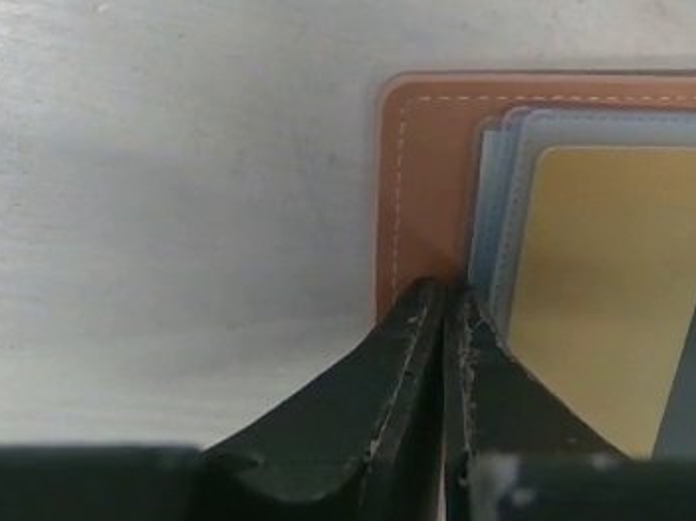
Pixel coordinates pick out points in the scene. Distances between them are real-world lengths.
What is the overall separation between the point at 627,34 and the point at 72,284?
9.6 cm

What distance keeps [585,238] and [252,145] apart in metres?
0.058

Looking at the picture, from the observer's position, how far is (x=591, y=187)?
0.138 metres

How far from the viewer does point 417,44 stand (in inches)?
4.98

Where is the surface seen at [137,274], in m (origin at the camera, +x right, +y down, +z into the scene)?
(-0.033, 0.002, 0.143)

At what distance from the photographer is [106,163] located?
0.429 ft

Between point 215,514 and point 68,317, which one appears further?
point 68,317

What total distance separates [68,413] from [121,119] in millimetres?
56

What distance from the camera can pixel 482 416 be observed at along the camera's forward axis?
86 millimetres

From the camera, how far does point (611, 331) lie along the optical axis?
0.156m

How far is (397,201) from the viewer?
0.461 feet

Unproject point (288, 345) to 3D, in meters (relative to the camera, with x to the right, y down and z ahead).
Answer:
(-0.010, 0.015, 0.156)

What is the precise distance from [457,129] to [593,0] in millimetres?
29

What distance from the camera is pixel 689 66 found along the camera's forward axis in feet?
0.442

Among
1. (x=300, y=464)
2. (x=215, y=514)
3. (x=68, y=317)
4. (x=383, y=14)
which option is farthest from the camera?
(x=68, y=317)

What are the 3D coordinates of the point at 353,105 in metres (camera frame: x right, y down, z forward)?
(0.001, -0.024, 0.131)

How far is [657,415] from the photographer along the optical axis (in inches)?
6.66

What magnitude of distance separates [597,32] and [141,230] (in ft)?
0.254

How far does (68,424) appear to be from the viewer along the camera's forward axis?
6.22 inches

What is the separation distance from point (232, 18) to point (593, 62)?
0.056 metres

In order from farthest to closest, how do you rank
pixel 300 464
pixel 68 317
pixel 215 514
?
pixel 68 317
pixel 300 464
pixel 215 514

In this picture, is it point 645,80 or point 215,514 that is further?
point 645,80

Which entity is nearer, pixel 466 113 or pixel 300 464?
pixel 300 464
